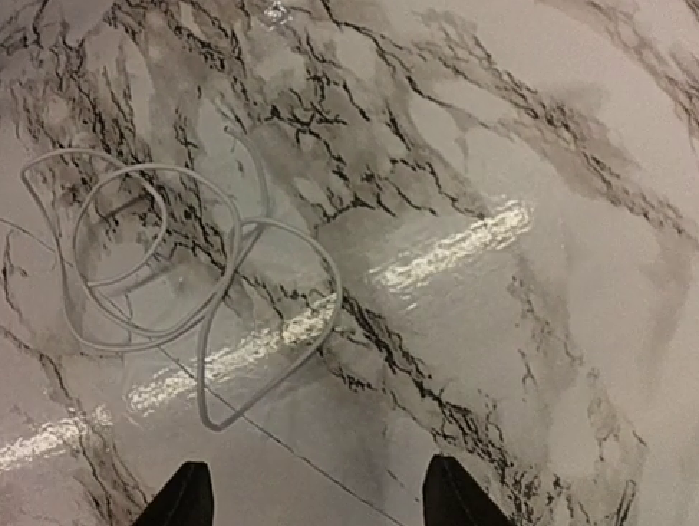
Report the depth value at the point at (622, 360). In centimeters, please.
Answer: about 14.7 centimetres
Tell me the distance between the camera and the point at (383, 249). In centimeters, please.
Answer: about 15.4 centimetres
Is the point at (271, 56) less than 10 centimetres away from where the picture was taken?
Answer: no
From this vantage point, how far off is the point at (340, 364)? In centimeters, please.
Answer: about 15.1 centimetres
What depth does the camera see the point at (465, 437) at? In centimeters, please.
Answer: about 14.7 centimetres
